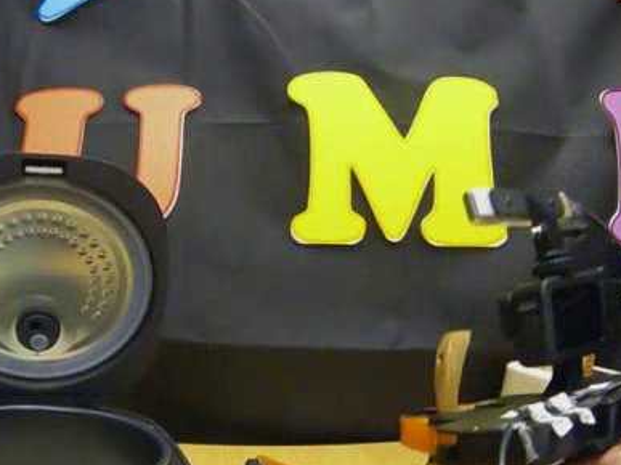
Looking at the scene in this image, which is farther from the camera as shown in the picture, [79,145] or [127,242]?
[79,145]

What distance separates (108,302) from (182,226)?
1.095 ft

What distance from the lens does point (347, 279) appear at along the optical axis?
73.3 centimetres

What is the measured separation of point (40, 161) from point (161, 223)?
0.369ft

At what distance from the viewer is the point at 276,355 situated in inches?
27.93

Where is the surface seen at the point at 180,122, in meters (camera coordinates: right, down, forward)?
(-0.195, -0.197, 0.760)

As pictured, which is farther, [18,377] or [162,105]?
[162,105]

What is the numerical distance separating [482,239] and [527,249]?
79mm

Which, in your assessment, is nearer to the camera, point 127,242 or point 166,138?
point 127,242

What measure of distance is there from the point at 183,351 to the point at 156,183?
0.290 m

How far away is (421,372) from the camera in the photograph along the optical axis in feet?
2.398

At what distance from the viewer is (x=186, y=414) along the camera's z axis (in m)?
0.700

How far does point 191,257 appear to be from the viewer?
0.725 m

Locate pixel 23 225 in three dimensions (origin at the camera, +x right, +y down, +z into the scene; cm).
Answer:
(-22.5, -0.8, 35.5)

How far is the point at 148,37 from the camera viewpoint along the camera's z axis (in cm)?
78.8

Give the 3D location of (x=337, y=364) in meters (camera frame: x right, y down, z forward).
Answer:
(0.048, 0.213, 0.719)

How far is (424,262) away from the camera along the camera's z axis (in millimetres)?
736

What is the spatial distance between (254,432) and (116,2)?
0.870m

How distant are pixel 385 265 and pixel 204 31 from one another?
0.516m

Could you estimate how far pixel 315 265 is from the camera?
2.410ft

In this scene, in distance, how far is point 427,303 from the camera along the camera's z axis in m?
0.731
